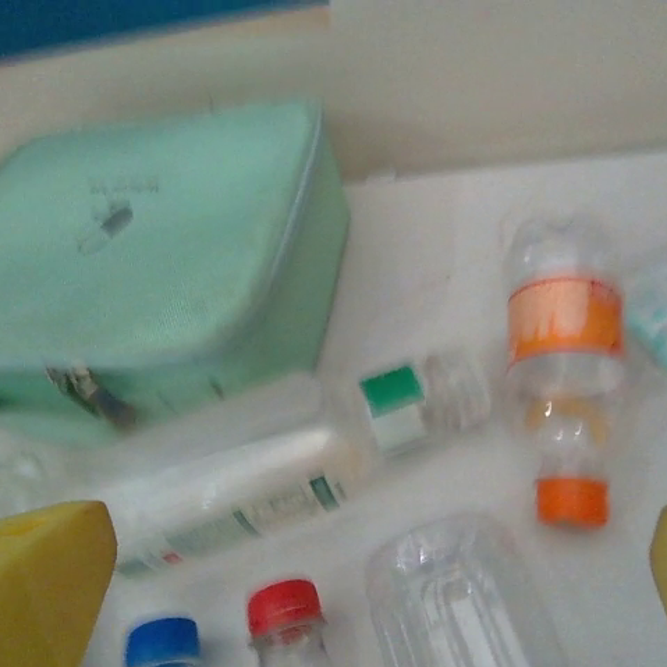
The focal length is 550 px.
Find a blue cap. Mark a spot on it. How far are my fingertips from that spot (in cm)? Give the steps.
Where the fingertips would meet: pixel (383, 529), depth ≈ 9.4 cm
Blue cap: pixel (163, 644), depth ≈ 22.8 cm
Forward = object depth - fingertip depth = 22.8 - 9.4 = 13.4 cm
Right of the fingertips ≈ -9.1 cm
Down from the fingertips ≈ 9.7 cm
Straight-line distance = √(forward² + right² + down²) = √(13.4² + (-9.1)² + 9.7²) = 18.9 cm
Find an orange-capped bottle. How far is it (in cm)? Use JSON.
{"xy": [567, 362], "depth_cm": 25.5}
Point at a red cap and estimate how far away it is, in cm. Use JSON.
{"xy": [281, 609], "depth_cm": 22.1}
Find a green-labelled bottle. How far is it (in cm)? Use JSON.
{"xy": [281, 467], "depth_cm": 25.3}
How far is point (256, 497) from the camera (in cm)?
24.4
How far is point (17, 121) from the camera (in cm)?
46.8
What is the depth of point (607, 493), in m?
0.26
